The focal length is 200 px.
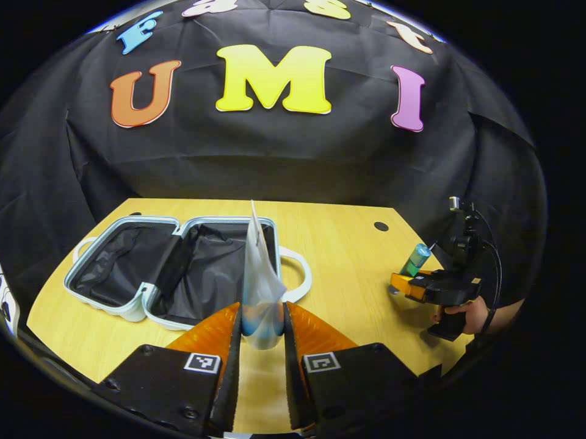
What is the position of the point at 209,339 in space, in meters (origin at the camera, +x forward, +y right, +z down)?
(0.076, -0.041, 0.072)

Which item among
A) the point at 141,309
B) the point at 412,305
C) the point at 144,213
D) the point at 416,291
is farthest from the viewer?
the point at 144,213

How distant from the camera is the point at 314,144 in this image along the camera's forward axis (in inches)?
21.47

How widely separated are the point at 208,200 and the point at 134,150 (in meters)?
0.36

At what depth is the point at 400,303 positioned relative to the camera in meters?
0.34

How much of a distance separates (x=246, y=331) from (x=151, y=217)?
1.491 ft

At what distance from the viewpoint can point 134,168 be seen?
50.4 cm

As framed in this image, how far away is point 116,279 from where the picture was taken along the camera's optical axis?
0.794 ft

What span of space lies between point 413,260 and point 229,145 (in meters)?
0.58

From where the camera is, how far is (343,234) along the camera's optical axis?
542 mm

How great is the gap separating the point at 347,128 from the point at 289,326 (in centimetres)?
59.5

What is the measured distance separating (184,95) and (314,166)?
1.613 feet

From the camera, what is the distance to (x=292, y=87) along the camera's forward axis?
43.5cm

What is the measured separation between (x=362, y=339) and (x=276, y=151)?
58.1cm

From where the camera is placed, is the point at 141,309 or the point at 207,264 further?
the point at 207,264

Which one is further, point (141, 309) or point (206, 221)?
point (206, 221)

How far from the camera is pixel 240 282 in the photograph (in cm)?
35.3

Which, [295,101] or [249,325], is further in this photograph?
[295,101]

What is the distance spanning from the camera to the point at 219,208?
0.59 m

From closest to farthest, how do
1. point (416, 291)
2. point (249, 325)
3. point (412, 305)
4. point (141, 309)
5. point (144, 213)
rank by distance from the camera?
1. point (249, 325)
2. point (141, 309)
3. point (416, 291)
4. point (412, 305)
5. point (144, 213)

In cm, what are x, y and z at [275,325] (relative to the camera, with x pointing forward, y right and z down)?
(10.3, -0.9, 7.4)

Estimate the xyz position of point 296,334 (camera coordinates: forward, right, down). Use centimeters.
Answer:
(9.0, 0.5, 7.2)

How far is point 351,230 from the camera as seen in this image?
0.56 m
